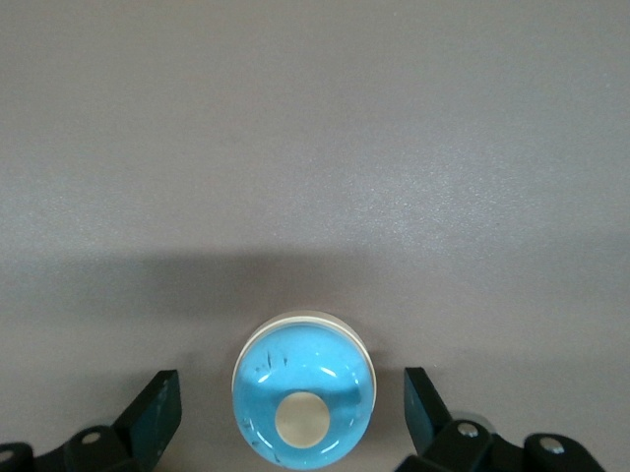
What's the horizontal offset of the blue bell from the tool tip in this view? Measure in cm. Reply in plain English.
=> Probably 0.5 centimetres right.
